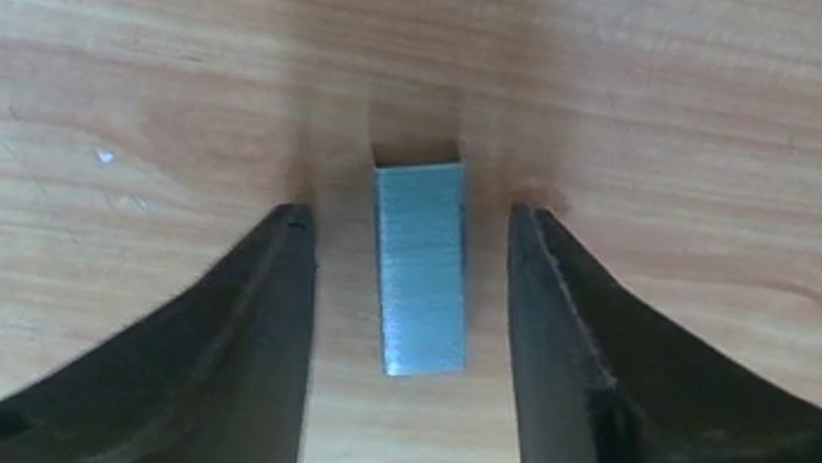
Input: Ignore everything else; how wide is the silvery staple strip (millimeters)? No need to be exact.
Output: 13 millimeters
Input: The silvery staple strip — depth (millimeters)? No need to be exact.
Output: 149 millimeters
